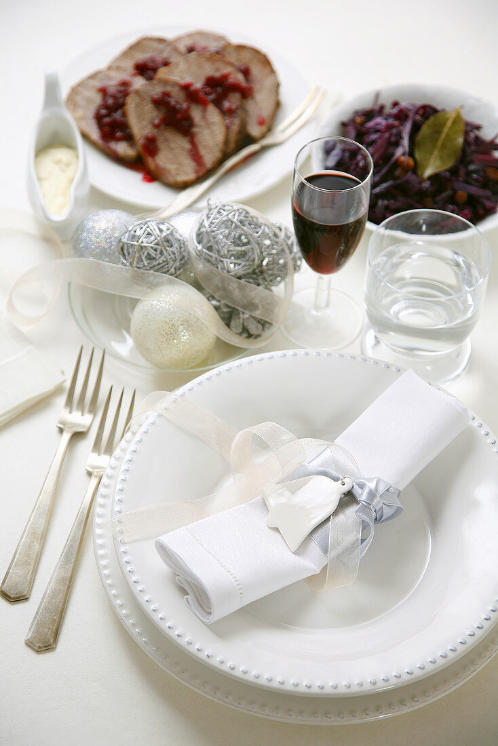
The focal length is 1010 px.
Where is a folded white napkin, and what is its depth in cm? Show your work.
Location: (261, 550)
Edges: (185, 597), (452, 397)
Span in pixels = √((452 − 185)² + (597 − 397)²) = 334 px
True span ≈ 20.2 cm
Depth = focal length × true span ÷ span in pixels = 1010 × 20.2 ÷ 334 = 61.1 cm
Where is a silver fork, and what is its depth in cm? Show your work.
Location: (74, 540)
Edges: (38, 652), (123, 390)
Span in pixels = √((123 − 38)² + (652 − 390)²) = 275 px
True span ≈ 17.9 cm
Depth = focal length × true span ÷ span in pixels = 1010 × 17.9 ÷ 275 = 65.7 cm
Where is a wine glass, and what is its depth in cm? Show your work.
Location: (328, 237)
Edges: (320, 345), (335, 136)
Span in pixels = √((335 − 320)² + (345 − 136)²) = 210 px
True span ≈ 15.9 cm
Depth = focal length × true span ÷ span in pixels = 1010 × 15.9 ÷ 210 = 76.5 cm
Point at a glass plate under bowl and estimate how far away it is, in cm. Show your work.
Location: (117, 335)
Edges: (69, 305), (237, 359)
Span in pixels = √((237 − 69)² + (359 − 305)²) = 176 px
True span ≈ 13.9 cm
Depth = focal length × true span ÷ span in pixels = 1010 × 13.9 ÷ 176 = 79.8 cm
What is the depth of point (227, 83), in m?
0.953
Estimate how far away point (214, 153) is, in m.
0.912
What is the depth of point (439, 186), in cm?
87.4
